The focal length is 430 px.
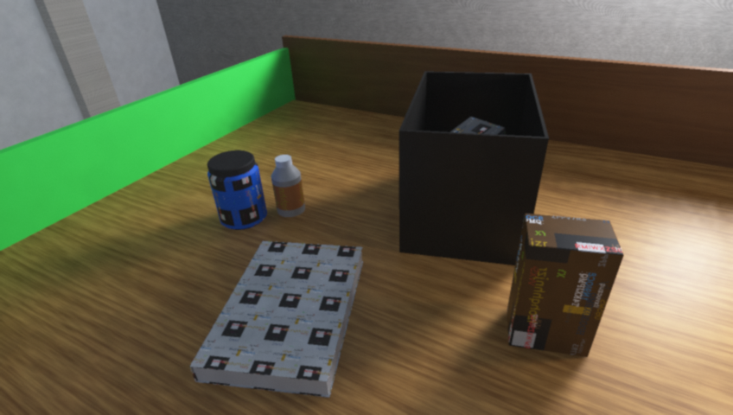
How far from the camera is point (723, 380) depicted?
0.508 m

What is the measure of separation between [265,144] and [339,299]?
642mm

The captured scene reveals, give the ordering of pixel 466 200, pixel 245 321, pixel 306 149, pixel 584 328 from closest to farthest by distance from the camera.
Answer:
1. pixel 584 328
2. pixel 245 321
3. pixel 466 200
4. pixel 306 149

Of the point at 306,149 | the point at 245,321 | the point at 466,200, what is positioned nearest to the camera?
the point at 245,321

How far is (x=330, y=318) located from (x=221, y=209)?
0.334 meters

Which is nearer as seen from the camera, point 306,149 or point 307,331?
point 307,331

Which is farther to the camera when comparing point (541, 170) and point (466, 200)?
point (466, 200)

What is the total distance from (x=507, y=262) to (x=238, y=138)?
2.609ft

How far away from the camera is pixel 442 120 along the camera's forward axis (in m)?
0.900

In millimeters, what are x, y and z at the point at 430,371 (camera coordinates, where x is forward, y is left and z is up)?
(536, -80, -202)

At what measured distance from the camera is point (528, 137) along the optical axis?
57.7 cm

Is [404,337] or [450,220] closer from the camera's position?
[404,337]

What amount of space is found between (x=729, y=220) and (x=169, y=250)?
3.255 feet

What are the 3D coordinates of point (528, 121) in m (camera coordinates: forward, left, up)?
(0.758, -0.283, 0.150)

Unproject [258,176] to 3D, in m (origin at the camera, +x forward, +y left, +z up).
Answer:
(0.792, 0.196, 0.056)

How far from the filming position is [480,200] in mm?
644

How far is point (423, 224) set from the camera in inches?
27.22

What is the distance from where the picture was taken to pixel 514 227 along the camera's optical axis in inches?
25.82

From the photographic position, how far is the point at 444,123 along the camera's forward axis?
902 millimetres

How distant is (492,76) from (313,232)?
45.0 centimetres

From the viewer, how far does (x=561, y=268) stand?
1.576 ft

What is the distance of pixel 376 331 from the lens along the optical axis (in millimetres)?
592

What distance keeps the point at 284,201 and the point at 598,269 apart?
0.542 metres
